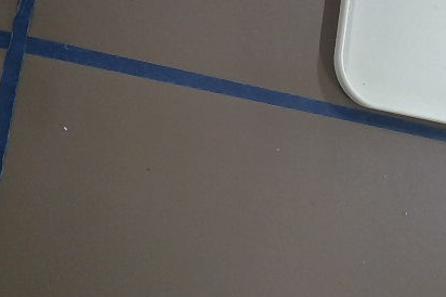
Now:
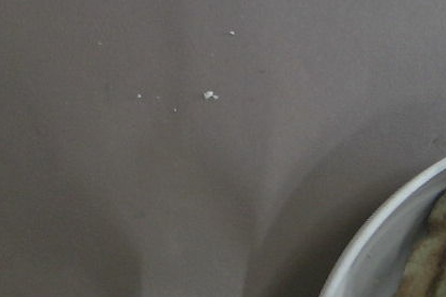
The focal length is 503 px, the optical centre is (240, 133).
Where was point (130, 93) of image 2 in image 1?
out of view
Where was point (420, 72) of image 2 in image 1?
out of view
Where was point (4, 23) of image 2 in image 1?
out of view
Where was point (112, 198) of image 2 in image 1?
out of view
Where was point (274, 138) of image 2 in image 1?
out of view
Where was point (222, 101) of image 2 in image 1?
out of view
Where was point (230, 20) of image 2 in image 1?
out of view
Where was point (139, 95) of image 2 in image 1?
out of view
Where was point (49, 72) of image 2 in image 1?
out of view
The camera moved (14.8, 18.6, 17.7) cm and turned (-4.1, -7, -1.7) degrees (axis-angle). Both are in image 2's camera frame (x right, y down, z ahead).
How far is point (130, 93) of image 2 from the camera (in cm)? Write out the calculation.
In image 1: out of view, so can't triangulate
Depth by eye ≈ 17.4 cm
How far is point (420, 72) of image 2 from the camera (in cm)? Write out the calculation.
In image 1: out of view, so can't triangulate
Depth by eye ≈ 20.0 cm
